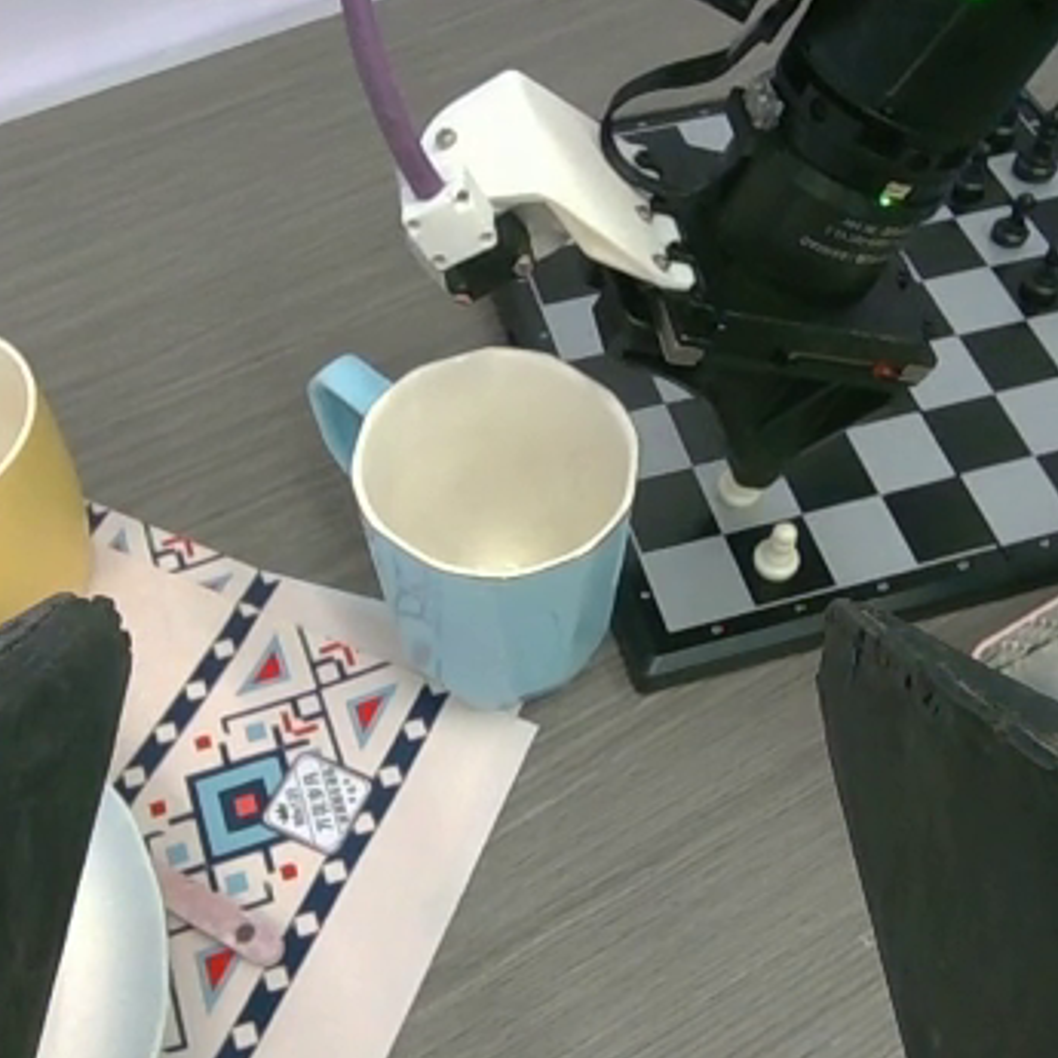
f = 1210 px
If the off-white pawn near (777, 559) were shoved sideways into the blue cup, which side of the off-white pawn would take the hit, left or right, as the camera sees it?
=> Left
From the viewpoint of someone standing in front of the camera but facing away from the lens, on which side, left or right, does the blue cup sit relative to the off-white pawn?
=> Left
